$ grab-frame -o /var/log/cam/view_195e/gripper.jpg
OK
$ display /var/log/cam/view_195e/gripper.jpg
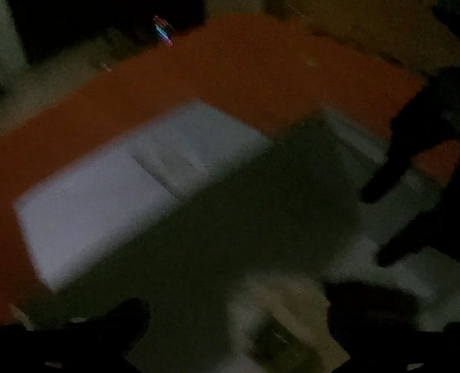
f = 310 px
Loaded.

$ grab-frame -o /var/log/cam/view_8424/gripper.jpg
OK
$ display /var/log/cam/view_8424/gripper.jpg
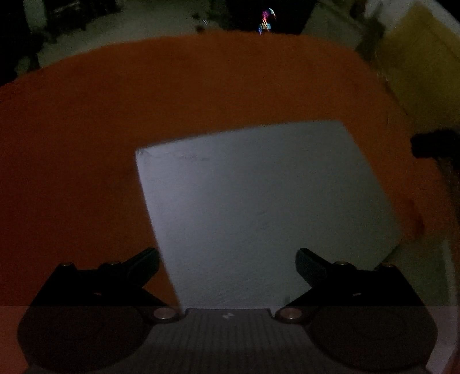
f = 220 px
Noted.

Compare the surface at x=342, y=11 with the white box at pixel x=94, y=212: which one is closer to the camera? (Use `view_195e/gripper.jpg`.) white box at pixel x=94, y=212
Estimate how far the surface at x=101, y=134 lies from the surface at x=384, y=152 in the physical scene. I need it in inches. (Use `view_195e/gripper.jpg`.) 18.1
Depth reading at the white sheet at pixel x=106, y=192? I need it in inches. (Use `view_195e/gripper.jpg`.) 15.3
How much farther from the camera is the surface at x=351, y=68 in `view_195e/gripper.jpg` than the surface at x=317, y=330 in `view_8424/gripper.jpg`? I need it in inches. 24.7
